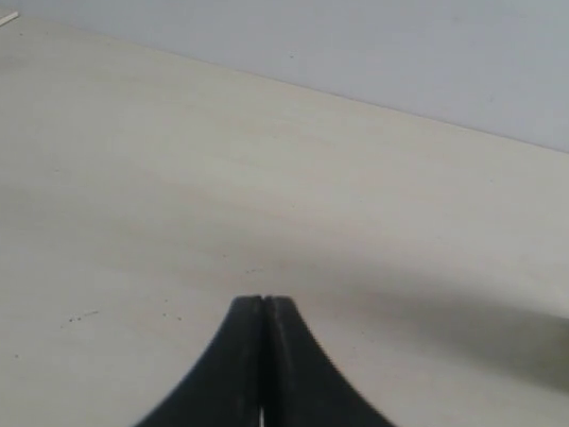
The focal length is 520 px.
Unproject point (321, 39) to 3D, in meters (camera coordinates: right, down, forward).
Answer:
(0.044, -0.211, 0.633)

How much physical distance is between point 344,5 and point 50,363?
0.492 m

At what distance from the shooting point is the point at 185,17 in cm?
63.1

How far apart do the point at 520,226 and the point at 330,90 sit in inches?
11.23

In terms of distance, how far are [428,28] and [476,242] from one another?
0.274 m

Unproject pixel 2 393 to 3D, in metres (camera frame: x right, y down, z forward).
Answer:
(-0.147, 0.094, 0.273)

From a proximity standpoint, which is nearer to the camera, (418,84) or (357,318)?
(357,318)

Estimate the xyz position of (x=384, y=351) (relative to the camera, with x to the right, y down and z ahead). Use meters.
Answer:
(0.066, 0.091, 0.355)

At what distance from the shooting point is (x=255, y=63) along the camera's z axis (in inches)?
26.01

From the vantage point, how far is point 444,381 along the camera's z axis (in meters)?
0.347

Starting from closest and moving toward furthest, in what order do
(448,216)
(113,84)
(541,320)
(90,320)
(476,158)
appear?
(90,320) → (541,320) → (448,216) → (113,84) → (476,158)

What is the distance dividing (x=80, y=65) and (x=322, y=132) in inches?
11.19

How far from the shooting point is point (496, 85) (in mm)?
647

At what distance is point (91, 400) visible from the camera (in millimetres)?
282

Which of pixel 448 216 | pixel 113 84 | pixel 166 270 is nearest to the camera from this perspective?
pixel 166 270

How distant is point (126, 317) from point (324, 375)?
0.882 ft

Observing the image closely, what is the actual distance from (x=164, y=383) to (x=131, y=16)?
497mm

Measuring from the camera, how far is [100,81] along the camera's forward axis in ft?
1.846

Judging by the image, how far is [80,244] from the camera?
14.47 inches

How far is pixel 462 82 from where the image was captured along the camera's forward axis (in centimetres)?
64.9

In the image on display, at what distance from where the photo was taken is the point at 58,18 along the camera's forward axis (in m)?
0.652

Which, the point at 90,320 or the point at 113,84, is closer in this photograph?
the point at 90,320

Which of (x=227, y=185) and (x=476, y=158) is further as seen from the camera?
(x=476, y=158)
